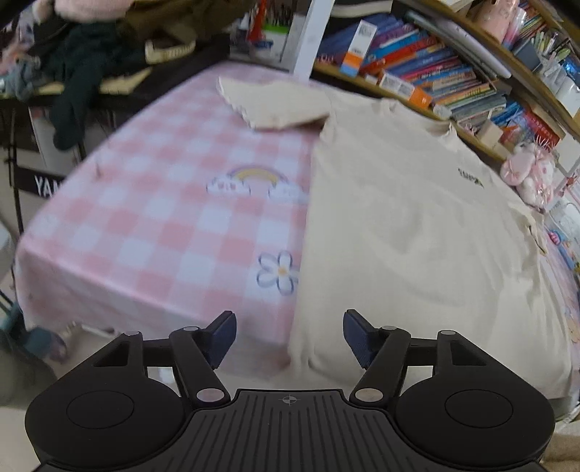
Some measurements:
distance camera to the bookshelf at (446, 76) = 51.8cm.
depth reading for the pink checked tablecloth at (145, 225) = 19.9cm.
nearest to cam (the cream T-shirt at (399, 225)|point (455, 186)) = The cream T-shirt at (399, 225).
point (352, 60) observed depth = 49.6cm.
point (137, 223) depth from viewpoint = 19.9cm.
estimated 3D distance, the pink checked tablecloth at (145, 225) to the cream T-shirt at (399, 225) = 25.3cm.
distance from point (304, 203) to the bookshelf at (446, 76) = 62.6cm.
